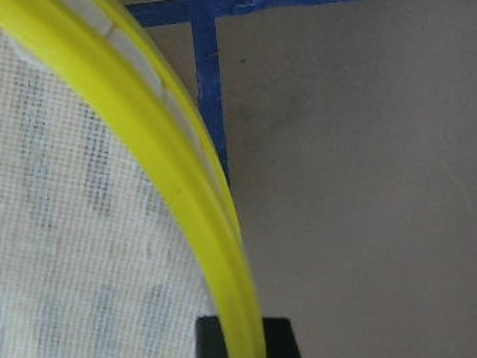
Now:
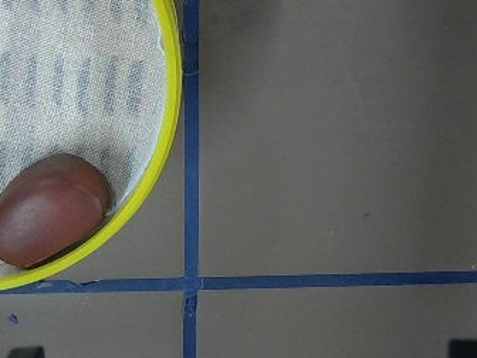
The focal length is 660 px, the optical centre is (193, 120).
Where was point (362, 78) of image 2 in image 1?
[469, 171]
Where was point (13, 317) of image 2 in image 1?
out of view
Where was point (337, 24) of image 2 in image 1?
[427, 101]
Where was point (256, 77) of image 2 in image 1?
[314, 188]
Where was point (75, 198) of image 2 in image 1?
out of view
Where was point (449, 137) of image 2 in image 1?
out of view
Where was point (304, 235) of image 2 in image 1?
out of view
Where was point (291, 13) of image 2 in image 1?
[359, 92]
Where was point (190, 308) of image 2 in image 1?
out of view
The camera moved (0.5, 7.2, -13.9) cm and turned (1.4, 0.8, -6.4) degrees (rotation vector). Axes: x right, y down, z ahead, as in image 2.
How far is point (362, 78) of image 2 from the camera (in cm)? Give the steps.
Match in image 1: (469, 171)
Lens distortion: small
With the camera's turn undone = (469, 171) rotated by (-1.4, -0.8, 6.4) degrees = (451, 217)
Parallax in y = 217 - 78 = 139 px
Pixels from centre = 217 - 120 = 97 px
Depth = (focal length * move down - pixels from centre * move ahead) / parallax = (660 * 7.2 - 97 * (-13.9)) / 139 = (4752 - (-1348.3)) / 139 = 6100.3 / 139 = 43.9 cm
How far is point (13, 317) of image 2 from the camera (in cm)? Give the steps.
Match in image 1: out of view, so can't triangulate
Estimated depth ≈ 47.6 cm
